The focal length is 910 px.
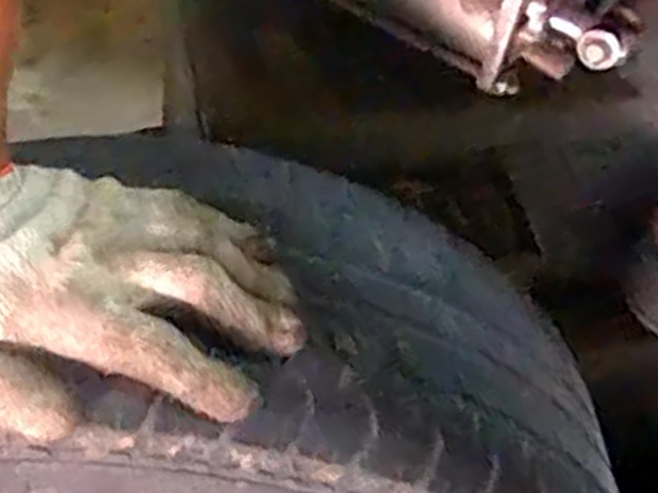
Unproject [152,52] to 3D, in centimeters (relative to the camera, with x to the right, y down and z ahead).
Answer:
(-13.4, -14.3, 67.7)

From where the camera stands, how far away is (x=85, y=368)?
366mm

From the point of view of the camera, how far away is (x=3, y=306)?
1.125 ft

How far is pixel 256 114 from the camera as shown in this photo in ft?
2.229

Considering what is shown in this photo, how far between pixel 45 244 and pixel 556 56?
1.159 ft

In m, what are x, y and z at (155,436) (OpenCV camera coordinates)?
(-0.073, 0.079, 0.368)

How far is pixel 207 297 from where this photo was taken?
365 mm

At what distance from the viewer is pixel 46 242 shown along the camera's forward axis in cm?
35.9

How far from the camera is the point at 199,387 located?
1.178 feet

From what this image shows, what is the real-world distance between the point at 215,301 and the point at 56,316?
0.064m

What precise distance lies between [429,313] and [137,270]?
167 mm

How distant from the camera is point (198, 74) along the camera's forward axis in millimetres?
677

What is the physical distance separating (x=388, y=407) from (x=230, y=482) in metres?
0.081

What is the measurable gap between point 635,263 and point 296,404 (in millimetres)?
419

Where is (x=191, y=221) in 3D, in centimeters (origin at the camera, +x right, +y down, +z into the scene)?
(-6.1, -1.0, 39.1)

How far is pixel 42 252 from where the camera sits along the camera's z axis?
0.355 meters

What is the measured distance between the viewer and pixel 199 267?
1.201 ft
